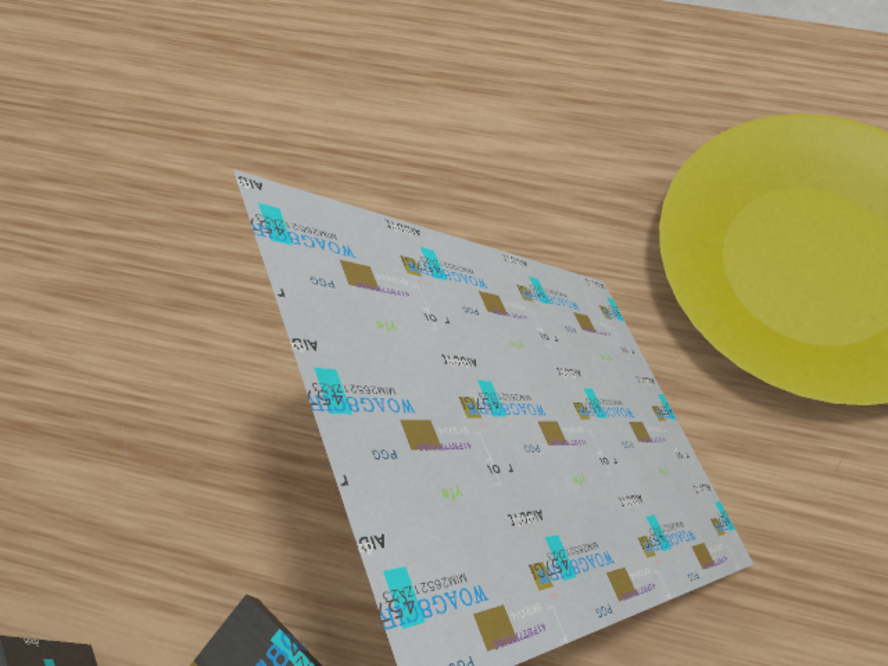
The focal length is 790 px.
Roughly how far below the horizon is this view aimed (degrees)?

66 degrees.

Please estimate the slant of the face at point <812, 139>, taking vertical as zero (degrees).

64 degrees.

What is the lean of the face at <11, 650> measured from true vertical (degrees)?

0 degrees.

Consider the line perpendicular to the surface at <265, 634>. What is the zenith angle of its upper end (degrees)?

20 degrees.

